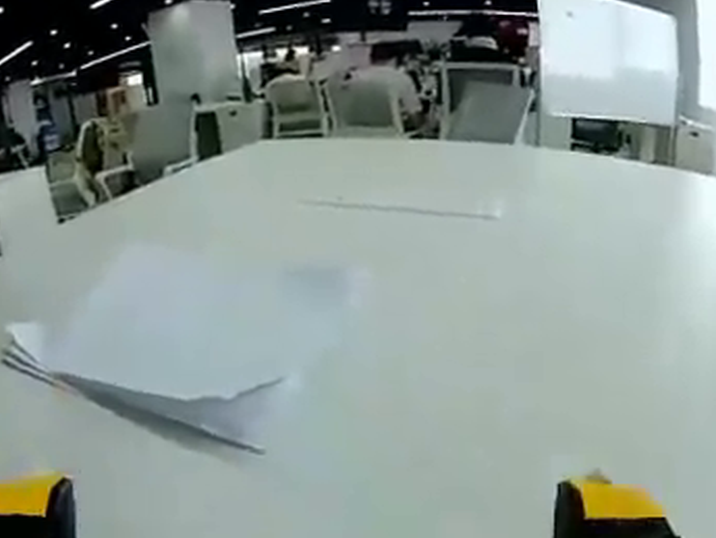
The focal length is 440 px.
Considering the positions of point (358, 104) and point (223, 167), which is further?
point (358, 104)

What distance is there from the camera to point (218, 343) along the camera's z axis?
1.068ft

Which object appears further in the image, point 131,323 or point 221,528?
point 131,323

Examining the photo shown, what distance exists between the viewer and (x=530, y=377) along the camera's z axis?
0.912ft

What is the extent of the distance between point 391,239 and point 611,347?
0.279 meters

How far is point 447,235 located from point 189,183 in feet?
1.929

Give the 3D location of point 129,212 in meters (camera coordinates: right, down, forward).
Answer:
(-0.401, -0.104, 0.695)

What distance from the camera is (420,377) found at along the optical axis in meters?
0.286

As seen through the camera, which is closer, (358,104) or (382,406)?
(382,406)

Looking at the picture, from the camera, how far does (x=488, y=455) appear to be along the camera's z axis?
0.723 feet

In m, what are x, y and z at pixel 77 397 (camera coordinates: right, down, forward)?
(-0.208, 0.095, 0.267)

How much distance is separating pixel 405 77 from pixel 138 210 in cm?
210.0

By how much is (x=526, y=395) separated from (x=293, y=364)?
0.527 feet

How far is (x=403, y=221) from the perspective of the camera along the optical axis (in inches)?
22.18

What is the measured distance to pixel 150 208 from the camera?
70.6 centimetres

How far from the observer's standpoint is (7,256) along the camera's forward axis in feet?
1.864

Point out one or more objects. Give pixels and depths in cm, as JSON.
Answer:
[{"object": "table", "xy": [521, 410], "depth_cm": 24.9}, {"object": "whiteboard", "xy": [604, 57], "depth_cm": 161.3}]

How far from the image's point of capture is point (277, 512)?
192mm
